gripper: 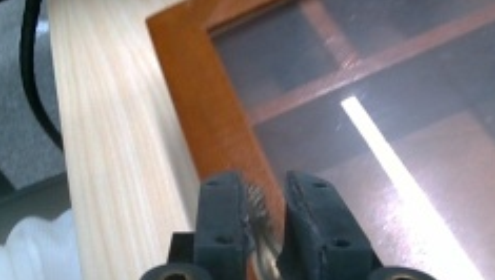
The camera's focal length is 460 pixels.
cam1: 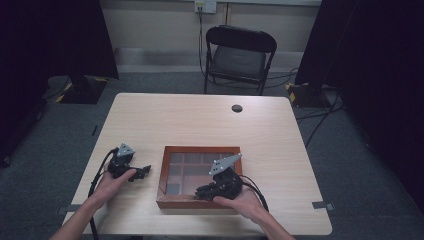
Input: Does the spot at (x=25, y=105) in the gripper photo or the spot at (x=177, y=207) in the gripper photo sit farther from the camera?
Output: spot at (x=25, y=105) in the gripper photo
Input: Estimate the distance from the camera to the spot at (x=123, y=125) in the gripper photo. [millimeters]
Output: 254
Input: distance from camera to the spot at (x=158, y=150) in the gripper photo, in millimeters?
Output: 238
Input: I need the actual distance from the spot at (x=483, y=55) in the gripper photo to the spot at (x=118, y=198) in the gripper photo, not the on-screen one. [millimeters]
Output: 177
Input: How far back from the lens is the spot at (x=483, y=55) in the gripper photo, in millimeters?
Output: 198
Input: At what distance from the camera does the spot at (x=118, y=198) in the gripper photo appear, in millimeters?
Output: 226
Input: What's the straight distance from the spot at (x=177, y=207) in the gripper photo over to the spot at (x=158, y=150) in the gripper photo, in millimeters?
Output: 37
